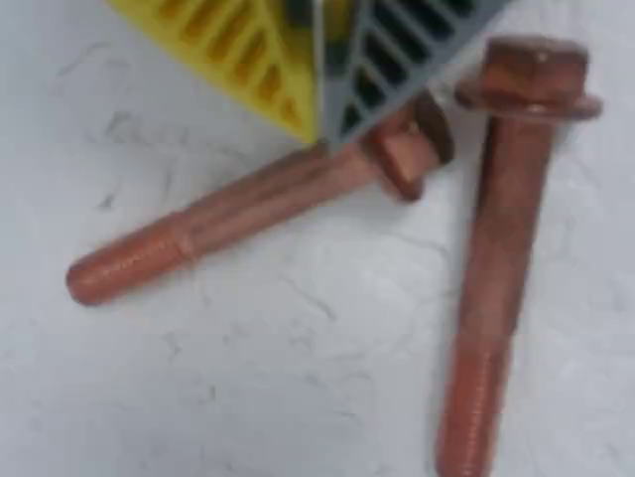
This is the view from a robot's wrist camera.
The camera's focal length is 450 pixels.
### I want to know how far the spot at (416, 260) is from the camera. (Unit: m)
~0.134 metres

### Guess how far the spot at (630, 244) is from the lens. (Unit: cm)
~12.7 centimetres

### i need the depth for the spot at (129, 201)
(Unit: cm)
~14.0 centimetres

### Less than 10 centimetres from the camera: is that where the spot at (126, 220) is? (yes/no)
no

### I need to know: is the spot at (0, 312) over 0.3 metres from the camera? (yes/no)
no

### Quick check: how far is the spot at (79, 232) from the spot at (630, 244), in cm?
~16.5 centimetres

